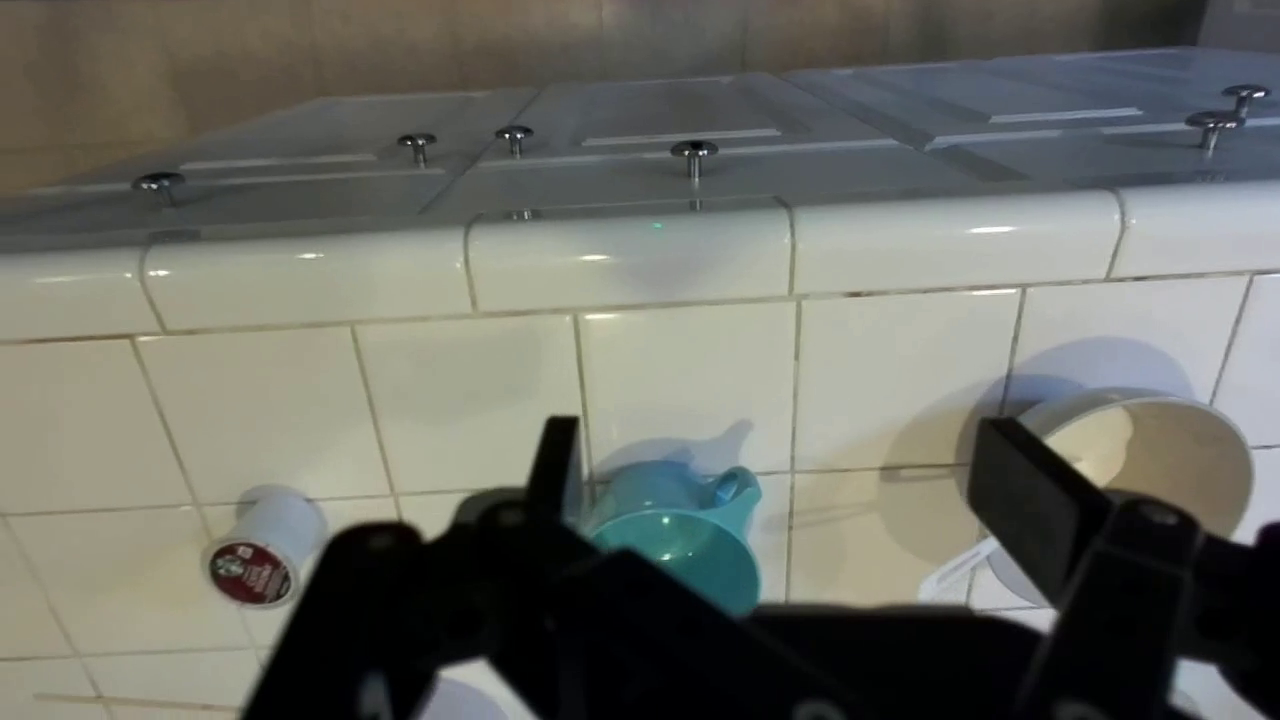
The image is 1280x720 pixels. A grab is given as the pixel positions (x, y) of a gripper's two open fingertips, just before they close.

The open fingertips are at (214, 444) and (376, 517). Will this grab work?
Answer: No

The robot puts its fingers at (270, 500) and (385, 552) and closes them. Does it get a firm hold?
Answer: No

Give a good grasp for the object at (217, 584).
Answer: [[211, 505], [327, 560]]

